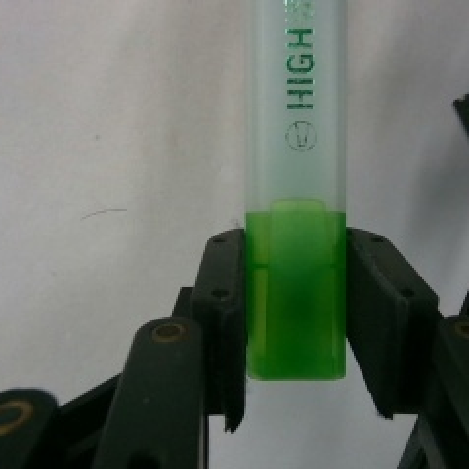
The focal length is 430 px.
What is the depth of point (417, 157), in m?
0.159
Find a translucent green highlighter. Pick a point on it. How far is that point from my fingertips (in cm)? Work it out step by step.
Where the fingertips would meet: at (296, 262), depth: about 11.4 cm
Translucent green highlighter: at (296, 194), depth: about 8.6 cm
Forward = object depth - fingertip depth = 8.6 - 11.4 = -2.8 cm
Right of the fingertips: about -0.2 cm
Down from the fingertips: about -1.6 cm
Distance = sqrt(forward^2 + right^2 + down^2) = sqrt((-2.8)^2 + (-0.2)^2 + (-1.6)^2) = 3.2 cm
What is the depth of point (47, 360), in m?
0.135
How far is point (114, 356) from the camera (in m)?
0.138
